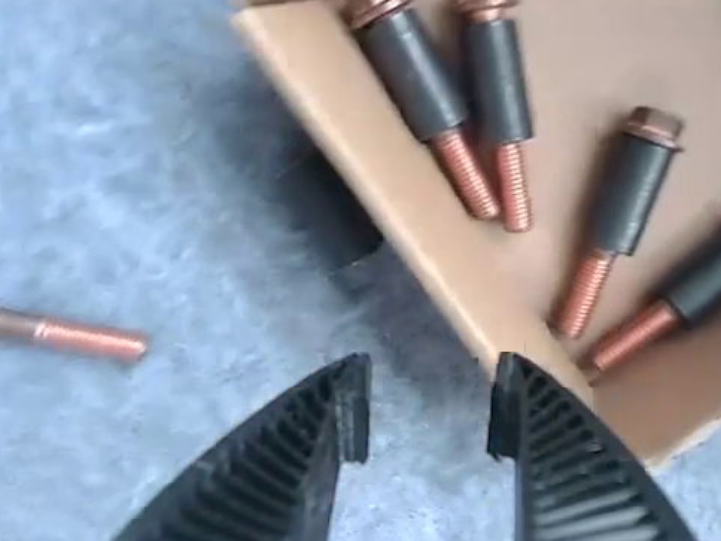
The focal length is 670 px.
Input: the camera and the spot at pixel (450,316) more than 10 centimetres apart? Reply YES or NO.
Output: YES
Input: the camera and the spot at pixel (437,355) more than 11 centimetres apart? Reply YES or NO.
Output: YES
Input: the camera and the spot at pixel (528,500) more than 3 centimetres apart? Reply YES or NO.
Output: YES
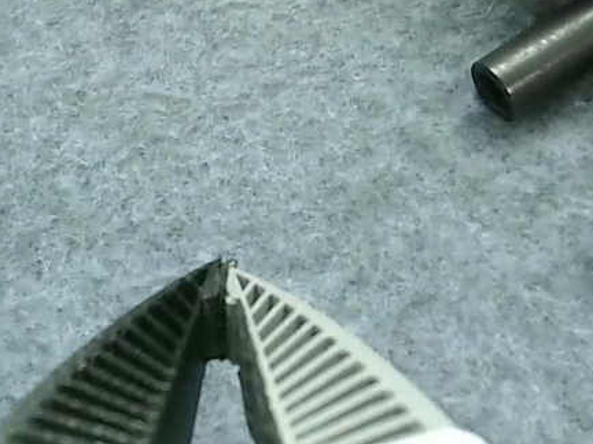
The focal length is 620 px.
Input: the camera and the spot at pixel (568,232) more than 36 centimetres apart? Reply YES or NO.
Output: NO
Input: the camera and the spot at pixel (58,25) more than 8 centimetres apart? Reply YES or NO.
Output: YES
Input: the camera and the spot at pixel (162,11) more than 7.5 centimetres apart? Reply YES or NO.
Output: YES
